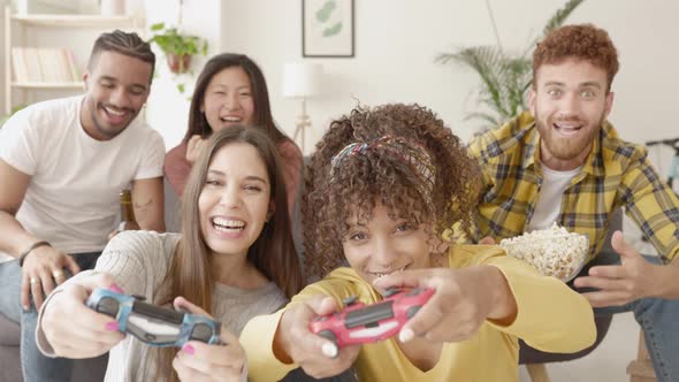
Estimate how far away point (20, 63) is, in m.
5.23
